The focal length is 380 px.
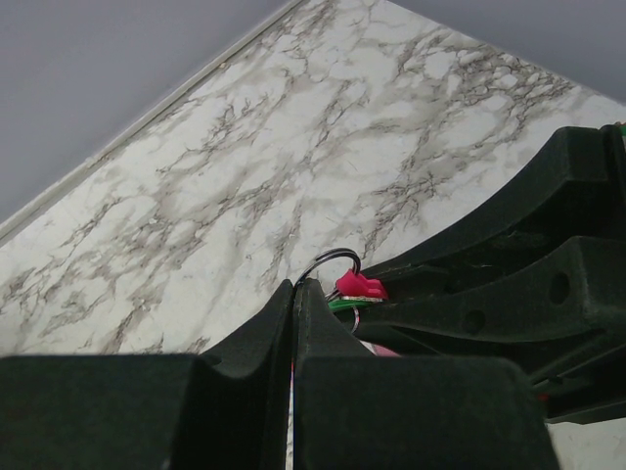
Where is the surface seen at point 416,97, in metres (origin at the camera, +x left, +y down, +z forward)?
(-0.138, -0.198, 0.530)

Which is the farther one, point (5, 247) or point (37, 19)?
point (5, 247)

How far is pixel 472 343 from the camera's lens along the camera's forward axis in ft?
0.465

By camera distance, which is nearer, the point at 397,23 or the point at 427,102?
the point at 427,102

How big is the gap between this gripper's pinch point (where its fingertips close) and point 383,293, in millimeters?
37

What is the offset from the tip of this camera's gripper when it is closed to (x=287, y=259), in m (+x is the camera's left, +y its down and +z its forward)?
(0.028, 0.005, 0.305)

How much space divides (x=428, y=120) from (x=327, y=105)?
0.144m

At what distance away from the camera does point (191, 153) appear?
1.808ft

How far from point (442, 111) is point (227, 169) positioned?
0.991 feet

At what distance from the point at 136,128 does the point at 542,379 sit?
0.626 metres

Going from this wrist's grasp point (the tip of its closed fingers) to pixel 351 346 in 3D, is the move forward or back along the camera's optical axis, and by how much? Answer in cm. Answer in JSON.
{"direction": "back", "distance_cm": 6.7}

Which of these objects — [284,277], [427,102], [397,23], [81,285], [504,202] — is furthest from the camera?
[397,23]

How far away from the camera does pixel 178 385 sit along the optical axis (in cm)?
3.2

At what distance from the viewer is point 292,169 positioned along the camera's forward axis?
509 millimetres

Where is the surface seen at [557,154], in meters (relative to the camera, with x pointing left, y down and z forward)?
(-0.067, -0.024, 0.106)

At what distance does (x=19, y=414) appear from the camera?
0.100 ft

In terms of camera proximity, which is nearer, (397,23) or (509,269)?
(509,269)

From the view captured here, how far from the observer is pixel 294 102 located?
0.561 meters

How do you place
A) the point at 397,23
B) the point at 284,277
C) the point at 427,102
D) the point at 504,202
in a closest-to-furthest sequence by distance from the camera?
the point at 504,202, the point at 284,277, the point at 427,102, the point at 397,23

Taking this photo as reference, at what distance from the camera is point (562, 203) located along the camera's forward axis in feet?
0.345

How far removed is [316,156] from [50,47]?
1.171 ft

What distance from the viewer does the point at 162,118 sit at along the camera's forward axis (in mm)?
591

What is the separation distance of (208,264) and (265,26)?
0.434m

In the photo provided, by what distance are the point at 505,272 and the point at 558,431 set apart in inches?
11.82

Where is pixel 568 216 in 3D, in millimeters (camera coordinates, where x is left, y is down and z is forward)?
(-72, -7, 109)

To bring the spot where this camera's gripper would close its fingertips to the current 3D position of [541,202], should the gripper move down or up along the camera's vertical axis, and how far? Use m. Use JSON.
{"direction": "up", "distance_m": 0.029}

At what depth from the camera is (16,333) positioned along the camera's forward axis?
47.0cm
